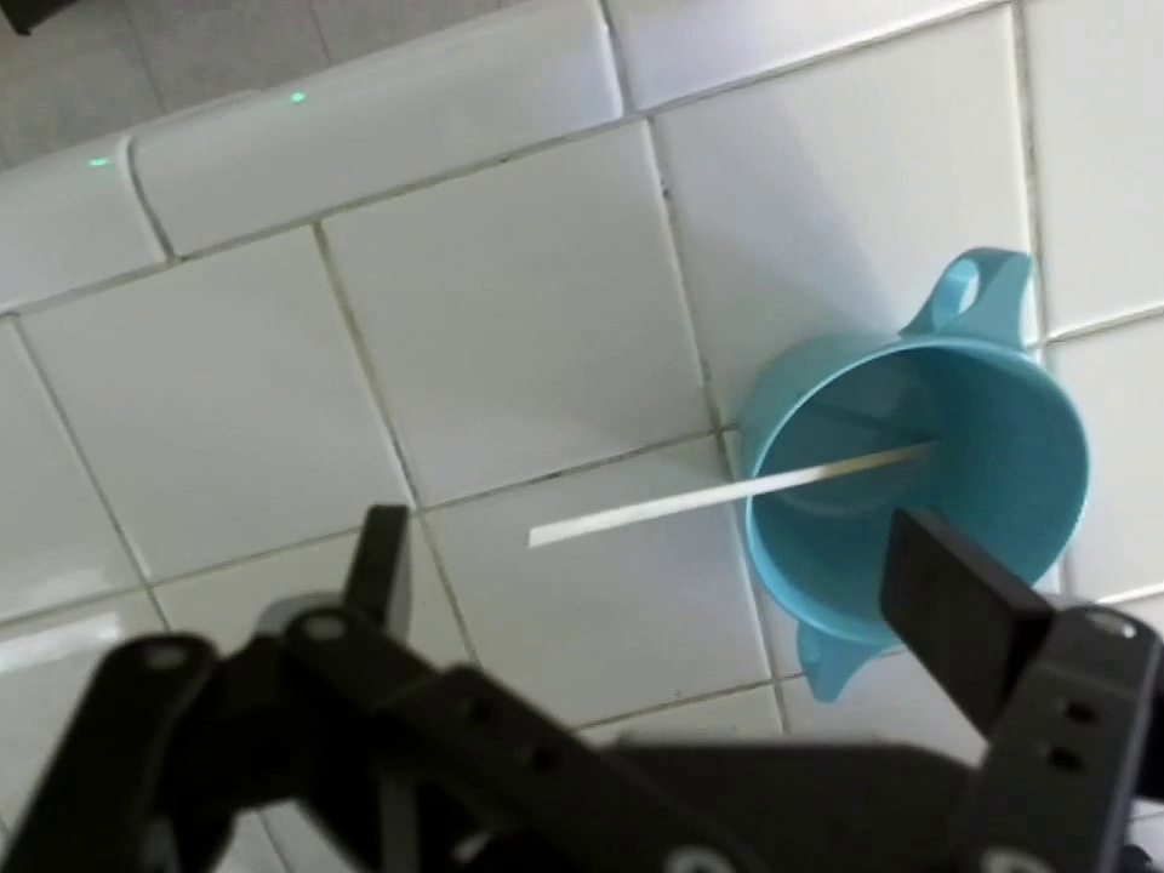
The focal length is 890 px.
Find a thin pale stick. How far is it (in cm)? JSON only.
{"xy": [640, 511], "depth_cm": 33.0}
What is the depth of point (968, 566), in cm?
13.4
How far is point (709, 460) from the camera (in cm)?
32.3
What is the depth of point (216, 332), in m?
0.308
